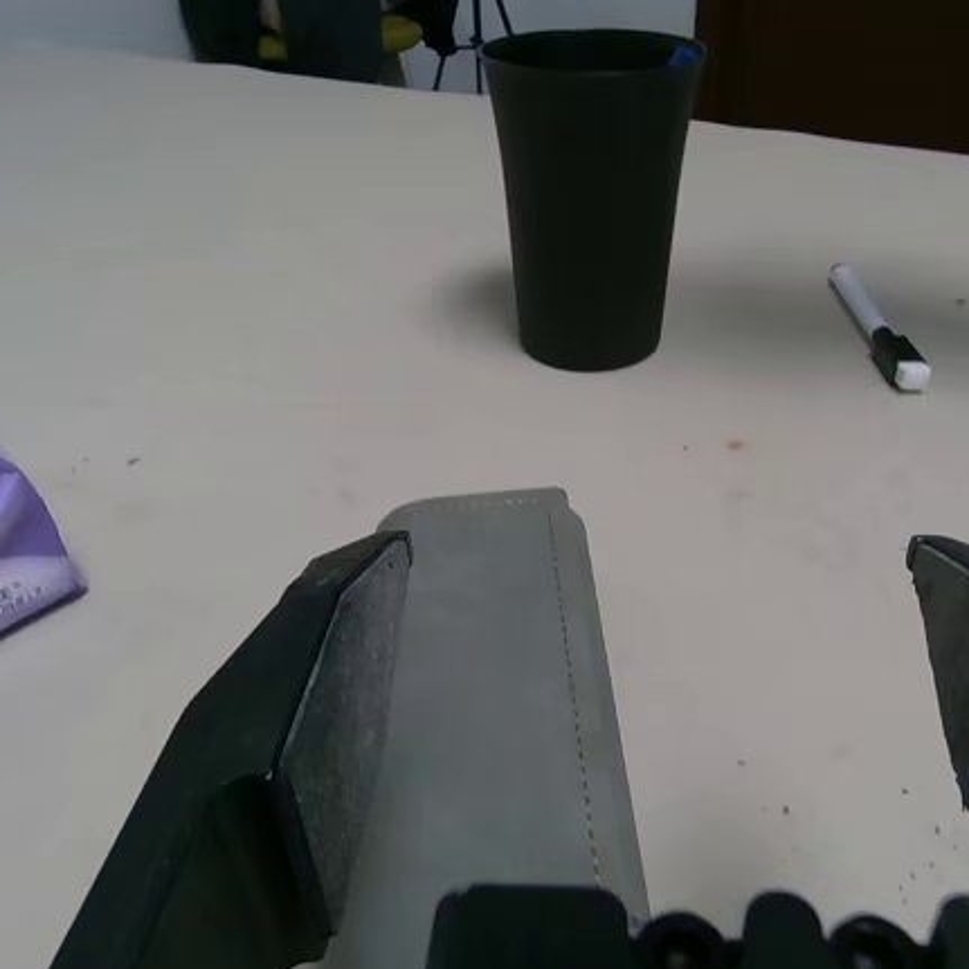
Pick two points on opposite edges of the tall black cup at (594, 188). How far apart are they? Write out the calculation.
Real size ≈ 13.3 cm
Edges: (594, 30), (594, 369)
Apparent size = 369 - 30 = 339 px
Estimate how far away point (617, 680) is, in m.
0.226
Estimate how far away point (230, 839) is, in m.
0.074
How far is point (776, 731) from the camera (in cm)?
21.3
